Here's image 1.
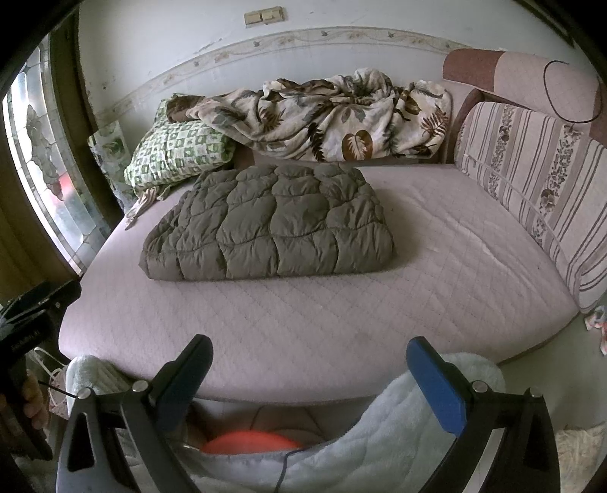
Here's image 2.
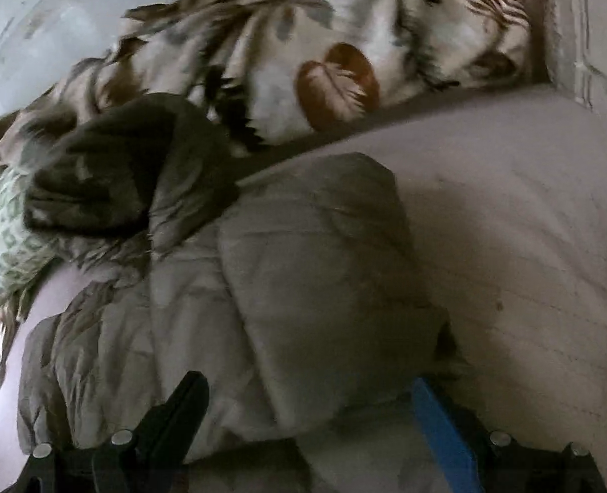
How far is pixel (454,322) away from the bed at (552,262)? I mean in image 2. approximately 4.0 in
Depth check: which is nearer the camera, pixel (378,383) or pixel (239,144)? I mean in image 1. pixel (378,383)
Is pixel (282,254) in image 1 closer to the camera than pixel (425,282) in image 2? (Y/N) N
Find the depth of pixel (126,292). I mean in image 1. approximately 18.7 in
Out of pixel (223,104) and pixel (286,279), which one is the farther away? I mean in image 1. pixel (223,104)
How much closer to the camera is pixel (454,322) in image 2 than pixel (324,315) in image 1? 6.7 in
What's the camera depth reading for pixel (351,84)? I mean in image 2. approximately 13.7 in
